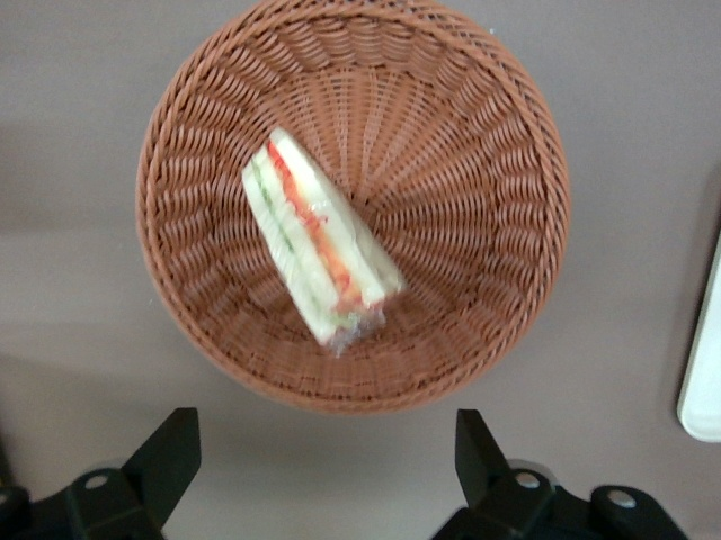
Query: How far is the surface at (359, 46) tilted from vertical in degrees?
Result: 29
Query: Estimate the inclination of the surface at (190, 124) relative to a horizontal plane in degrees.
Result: 61
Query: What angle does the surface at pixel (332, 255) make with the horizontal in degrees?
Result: 44
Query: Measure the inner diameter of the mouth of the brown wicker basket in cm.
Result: 27.4
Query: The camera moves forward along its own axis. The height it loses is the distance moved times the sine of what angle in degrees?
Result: 72
